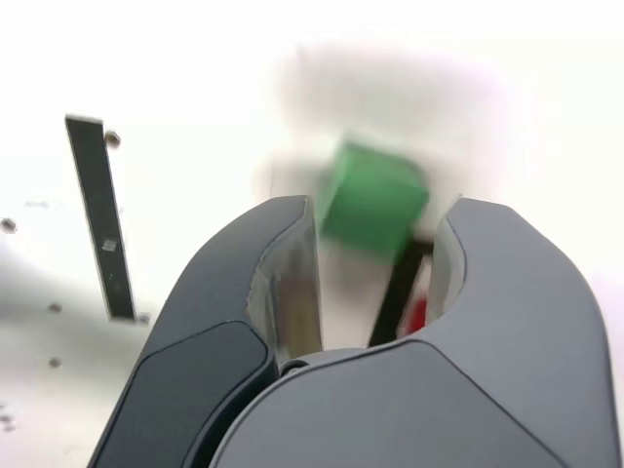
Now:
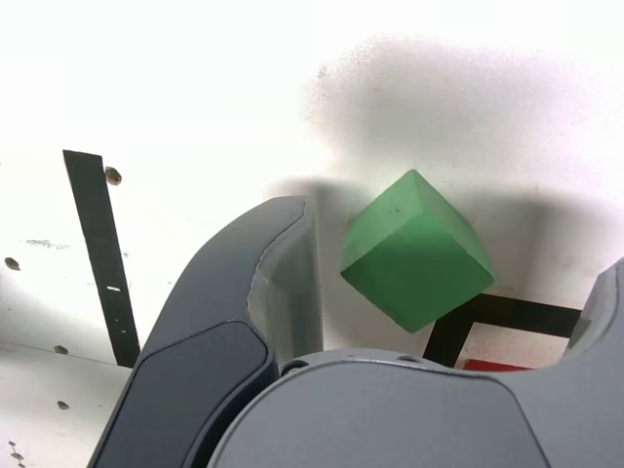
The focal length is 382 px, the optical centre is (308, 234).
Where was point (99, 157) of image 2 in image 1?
[101, 121]
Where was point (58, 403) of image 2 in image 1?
[51, 361]
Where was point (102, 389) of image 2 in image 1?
[95, 345]
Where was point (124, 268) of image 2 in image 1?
[120, 224]
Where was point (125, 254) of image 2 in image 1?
[121, 211]
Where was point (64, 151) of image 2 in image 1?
[67, 115]
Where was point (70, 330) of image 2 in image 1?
[65, 288]
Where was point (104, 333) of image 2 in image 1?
[99, 290]
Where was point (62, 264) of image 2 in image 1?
[59, 224]
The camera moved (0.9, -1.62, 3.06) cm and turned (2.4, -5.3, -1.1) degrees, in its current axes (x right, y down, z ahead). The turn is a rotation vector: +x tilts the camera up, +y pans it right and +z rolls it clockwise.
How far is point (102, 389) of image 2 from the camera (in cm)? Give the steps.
Same point in image 1: (95, 345)
Lens distortion: small
Without the rotation = (95, 345) rotated by (-2.4, 5.3, 1.1) degrees = (135, 353)
Parallax in y = 353 − 389 = -36 px
Pixels from centre = 353 − 234 = 119 px
Depth = (focal length × move down − pixels from centre × move ahead) / parallax = (382 × (-1.62) − 119 × 3.06) / (-36) = (-618.84 − 364.14) / (-36) = -982.98 / (-36) = 27.3 cm
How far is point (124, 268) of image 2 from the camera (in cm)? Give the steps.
Same point in image 1: (120, 224)
Lens distortion: small
Without the rotation = (120, 224) rotated by (-2.4, 5.3, 1.1) degrees = (162, 237)
Parallax in x = 162 − 124 = 38 px
Pixels from centre = 162 − 308 = -146 px
Depth = (focal length × move right − pixels from centre × move ahead) / parallax = (382 × 0.9 − (-146) × 3.06) / 38 = (343.8 − (-446.76)) / 38 = 790.56 / 38 = 20.8 cm
